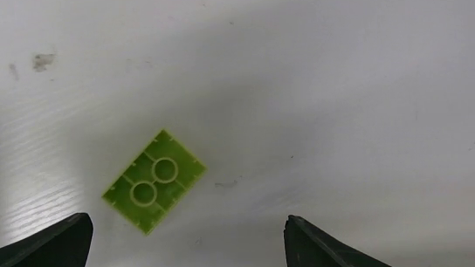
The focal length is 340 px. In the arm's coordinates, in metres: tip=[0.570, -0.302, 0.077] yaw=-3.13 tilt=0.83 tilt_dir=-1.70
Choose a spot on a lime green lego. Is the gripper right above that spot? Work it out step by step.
Lime green lego: at (165, 169)
Spot straight below the gripper: (172, 208)
Offset right in the picture: about -0.006 m
Offset up in the picture: about 0.023 m
Picture right, in the arm's axes = (cos(yaw), sin(yaw)) = (cos(-3.13), sin(-3.13)) = (-1.000, -0.012)
Picture up, in the arm's axes = (-sin(yaw), cos(yaw)) = (0.012, -1.000)
Move = offset right * picture right + offset up * picture up = -0.006 * (-1.000, -0.012) + 0.023 * (0.012, -1.000) = (0.006, -0.023) m
Goal = tip + move = (0.570, -0.302) + (0.006, -0.023) = (0.576, -0.325) m
Distance to move = sqrt(0.006^2 + (-0.023)^2) = 0.024 m
Lined up (within 0.02 m)? 0.024 >= 0.02, so no
